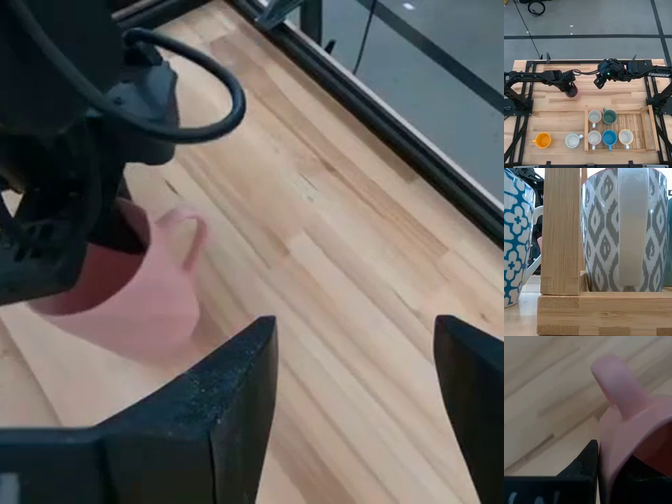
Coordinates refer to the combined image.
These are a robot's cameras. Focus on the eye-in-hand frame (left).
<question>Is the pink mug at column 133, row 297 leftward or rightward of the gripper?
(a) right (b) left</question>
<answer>(b) left</answer>
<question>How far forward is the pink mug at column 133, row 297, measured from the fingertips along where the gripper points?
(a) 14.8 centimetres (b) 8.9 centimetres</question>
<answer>(a) 14.8 centimetres</answer>
